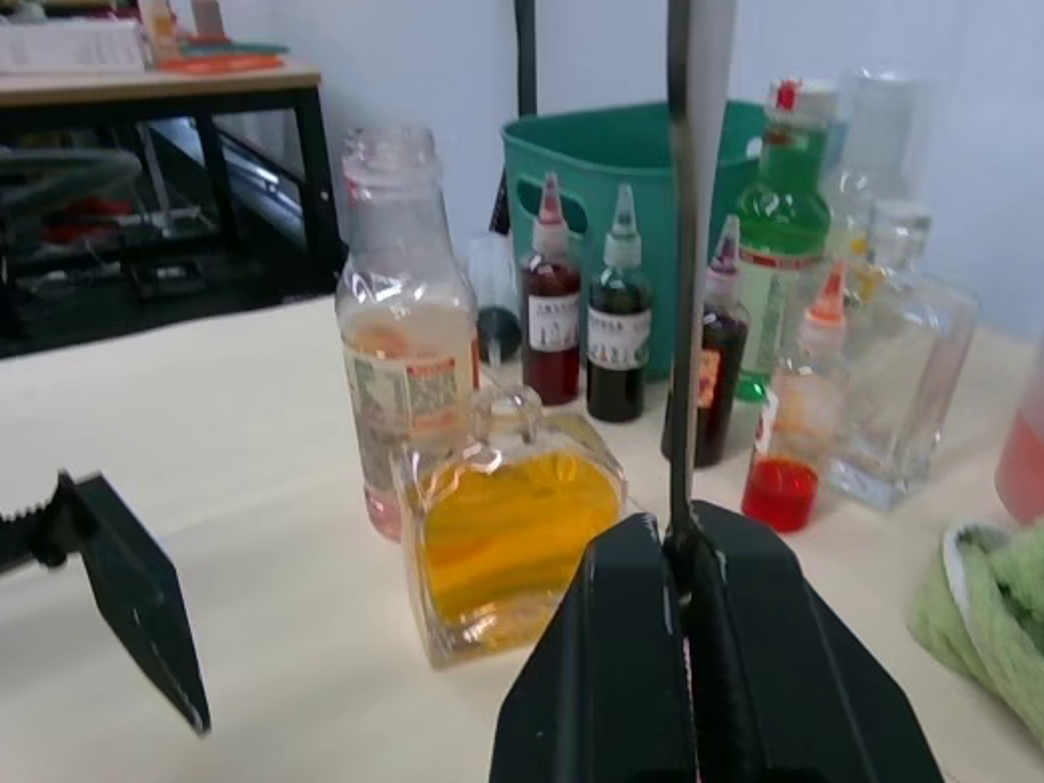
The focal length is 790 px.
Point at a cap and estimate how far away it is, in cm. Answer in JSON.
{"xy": [622, 251], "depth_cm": 46.5}
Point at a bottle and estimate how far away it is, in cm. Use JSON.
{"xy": [403, 299], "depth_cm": 34.8}
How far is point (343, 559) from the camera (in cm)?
39.6
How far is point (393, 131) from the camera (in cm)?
33.4
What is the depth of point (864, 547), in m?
0.425
